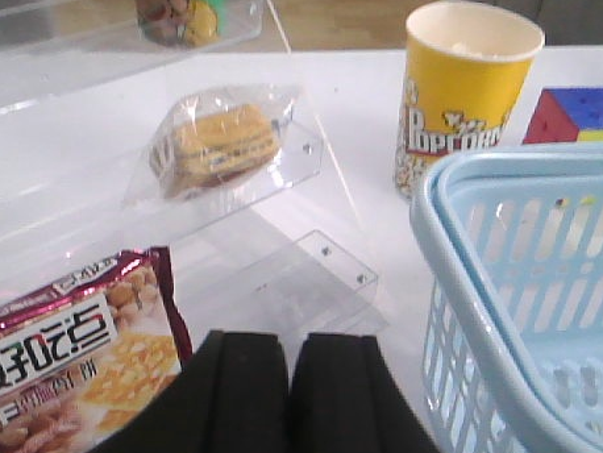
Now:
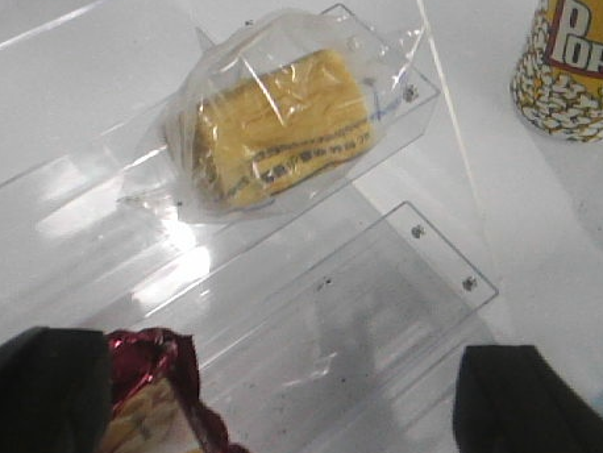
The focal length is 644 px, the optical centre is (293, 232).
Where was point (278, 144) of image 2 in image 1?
[220, 143]
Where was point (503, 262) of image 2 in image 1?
[388, 276]
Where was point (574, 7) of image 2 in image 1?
[415, 112]
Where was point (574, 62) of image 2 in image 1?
[422, 147]
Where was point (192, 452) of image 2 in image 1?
[167, 338]
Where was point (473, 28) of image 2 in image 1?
[369, 148]
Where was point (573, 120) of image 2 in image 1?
hidden
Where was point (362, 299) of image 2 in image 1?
[289, 298]
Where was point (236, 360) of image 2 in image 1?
[199, 332]
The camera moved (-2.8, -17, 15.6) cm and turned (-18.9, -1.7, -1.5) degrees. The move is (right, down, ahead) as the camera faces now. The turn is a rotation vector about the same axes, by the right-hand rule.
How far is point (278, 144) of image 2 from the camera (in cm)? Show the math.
Match in image 1: (220, 143)
Lens distortion: small
Without the rotation = (220, 143) rotated by (18.9, 1.7, 1.5) degrees = (238, -94)
Disparity in y = -94 - 144 = -238 px
Pixels from centre = -94 - 232 = -326 px
Depth = (focal length * move down - pixels from centre * move ahead) / disparity = (644 * (-17) - (-326) * 15.6) / (-238) = (-10948 - (-5085.6)) / (-238) = -5862.4 / (-238) = 24.6 cm
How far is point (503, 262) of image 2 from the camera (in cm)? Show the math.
Match in image 1: (388, 276)
Lens distortion: small
Without the rotation = (388, 276) rotated by (18.9, 1.7, 1.5) degrees = (413, 62)
Disparity in y = 62 - 262 = -200 px
Pixels from centre = 62 - 232 = -170 px
Depth = (focal length * move down - pixels from centre * move ahead) / disparity = (644 * (-17) - (-170) * 15.6) / (-200) = (-10948 - (-2652)) / (-200) = -8296 / (-200) = 41.5 cm
